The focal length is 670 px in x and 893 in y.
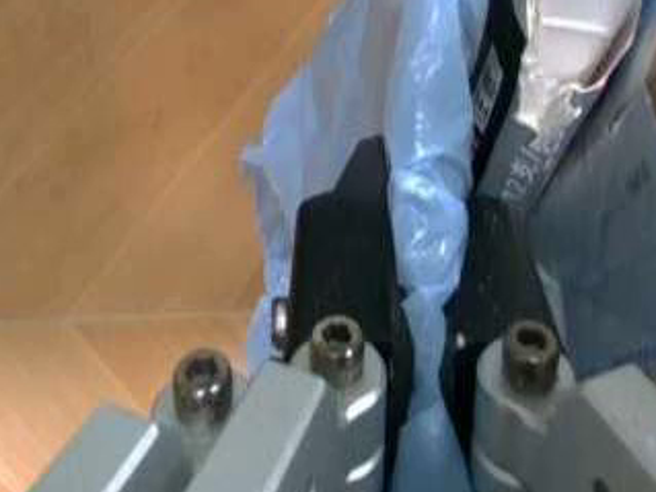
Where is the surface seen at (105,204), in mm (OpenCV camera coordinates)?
(-298, -43, 909)

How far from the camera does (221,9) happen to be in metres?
1.036

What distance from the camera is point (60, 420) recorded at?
0.836 m

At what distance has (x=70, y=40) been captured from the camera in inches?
36.89

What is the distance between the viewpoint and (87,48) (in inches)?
37.14

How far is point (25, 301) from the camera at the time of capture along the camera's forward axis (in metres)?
0.849

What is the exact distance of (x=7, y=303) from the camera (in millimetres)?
841

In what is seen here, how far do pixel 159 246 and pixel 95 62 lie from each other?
0.219m

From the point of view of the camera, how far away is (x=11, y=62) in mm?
899

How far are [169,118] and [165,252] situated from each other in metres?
0.150

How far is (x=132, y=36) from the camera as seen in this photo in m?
0.973

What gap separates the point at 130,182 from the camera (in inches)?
36.55

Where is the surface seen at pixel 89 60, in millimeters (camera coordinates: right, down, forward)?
(-336, -198, 941)

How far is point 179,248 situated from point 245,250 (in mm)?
94

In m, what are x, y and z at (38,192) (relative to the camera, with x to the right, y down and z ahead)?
(-0.378, -0.054, 0.880)

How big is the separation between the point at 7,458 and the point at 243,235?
0.365 metres
